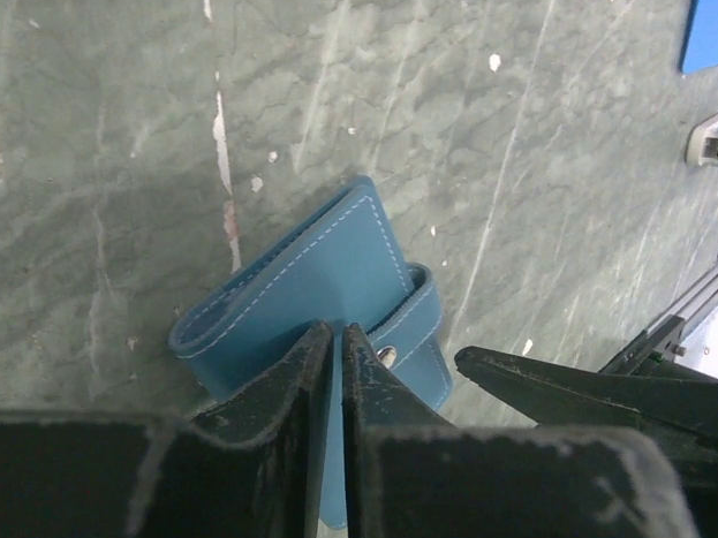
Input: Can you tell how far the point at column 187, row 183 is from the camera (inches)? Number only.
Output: 5
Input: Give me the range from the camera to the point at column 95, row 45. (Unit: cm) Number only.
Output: 10
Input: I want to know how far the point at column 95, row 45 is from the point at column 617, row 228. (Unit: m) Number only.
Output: 0.32
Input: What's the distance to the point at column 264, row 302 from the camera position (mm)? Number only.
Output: 131
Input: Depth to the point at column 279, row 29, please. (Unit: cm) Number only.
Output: 13
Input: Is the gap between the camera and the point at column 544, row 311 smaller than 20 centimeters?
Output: no
